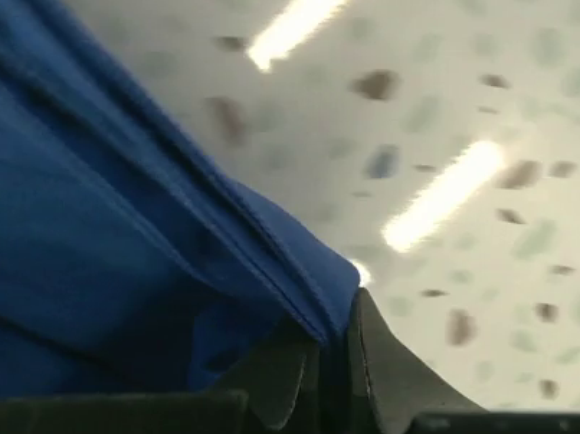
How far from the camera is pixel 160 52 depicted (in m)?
0.273

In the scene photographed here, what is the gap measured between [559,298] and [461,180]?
0.089 m

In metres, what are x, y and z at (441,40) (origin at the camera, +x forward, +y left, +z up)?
(0.269, -0.073, 0.085)

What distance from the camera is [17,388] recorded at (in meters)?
0.193

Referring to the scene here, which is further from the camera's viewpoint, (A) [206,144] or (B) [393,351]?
(A) [206,144]

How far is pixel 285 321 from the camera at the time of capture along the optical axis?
0.116 meters

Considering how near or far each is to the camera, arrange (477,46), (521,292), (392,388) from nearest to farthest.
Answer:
(392,388) < (477,46) < (521,292)

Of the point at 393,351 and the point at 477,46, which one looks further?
the point at 477,46

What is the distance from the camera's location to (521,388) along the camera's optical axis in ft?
1.028

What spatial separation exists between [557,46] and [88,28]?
224 millimetres

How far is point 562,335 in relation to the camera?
0.305m

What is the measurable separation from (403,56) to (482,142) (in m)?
0.059

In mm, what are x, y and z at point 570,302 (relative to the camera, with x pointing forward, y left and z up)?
(300, -156, -48)

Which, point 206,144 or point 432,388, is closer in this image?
point 432,388

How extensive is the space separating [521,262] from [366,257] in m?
0.085

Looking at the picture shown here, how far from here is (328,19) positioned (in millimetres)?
268

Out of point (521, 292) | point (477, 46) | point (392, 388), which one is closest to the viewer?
point (392, 388)

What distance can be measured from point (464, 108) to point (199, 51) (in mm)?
131

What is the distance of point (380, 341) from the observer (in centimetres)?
10.1

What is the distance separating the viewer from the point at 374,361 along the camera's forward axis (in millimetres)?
91

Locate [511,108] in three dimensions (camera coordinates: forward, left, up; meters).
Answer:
(0.276, -0.111, 0.054)

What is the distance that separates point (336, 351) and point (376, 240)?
19.2 cm

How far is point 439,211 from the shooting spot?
289mm
